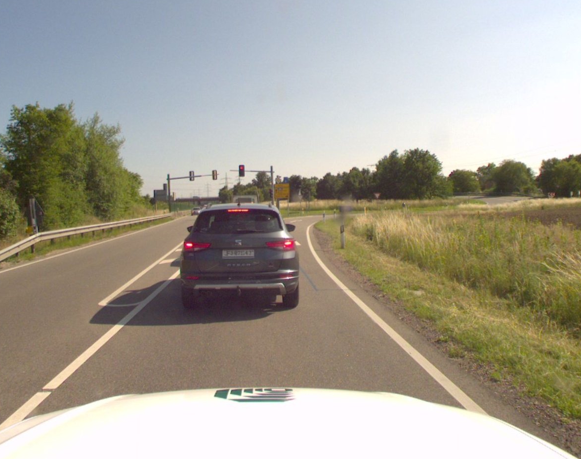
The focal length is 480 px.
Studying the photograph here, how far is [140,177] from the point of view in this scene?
186ft

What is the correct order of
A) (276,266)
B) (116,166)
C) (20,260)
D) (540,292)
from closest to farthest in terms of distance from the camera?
(276,266) → (540,292) → (20,260) → (116,166)

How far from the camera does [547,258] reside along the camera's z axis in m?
9.70

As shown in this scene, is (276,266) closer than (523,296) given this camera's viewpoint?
Yes

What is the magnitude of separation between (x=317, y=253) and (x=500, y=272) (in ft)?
22.9

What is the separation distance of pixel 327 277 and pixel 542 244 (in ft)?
15.0

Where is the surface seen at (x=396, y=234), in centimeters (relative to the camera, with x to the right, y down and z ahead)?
(354, 15, 1697)

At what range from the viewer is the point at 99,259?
14.3 metres

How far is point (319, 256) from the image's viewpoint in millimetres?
14733

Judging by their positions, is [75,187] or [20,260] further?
[75,187]

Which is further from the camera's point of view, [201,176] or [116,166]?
[201,176]

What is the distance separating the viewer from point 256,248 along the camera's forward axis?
22.3ft

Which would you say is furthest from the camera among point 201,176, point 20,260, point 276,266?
point 201,176

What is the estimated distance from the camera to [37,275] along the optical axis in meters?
10.8

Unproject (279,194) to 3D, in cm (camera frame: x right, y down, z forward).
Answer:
(-165, -412, 5584)

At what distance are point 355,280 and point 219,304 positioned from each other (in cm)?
371

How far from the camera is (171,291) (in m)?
8.67

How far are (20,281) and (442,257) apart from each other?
973 cm

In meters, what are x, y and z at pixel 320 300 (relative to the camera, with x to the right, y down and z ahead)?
(0.42, 1.10, 7.74)

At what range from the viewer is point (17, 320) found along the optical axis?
6.49m

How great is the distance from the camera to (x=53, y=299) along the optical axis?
8048 millimetres

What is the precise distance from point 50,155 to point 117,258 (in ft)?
45.0

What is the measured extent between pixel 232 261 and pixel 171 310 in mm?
1235
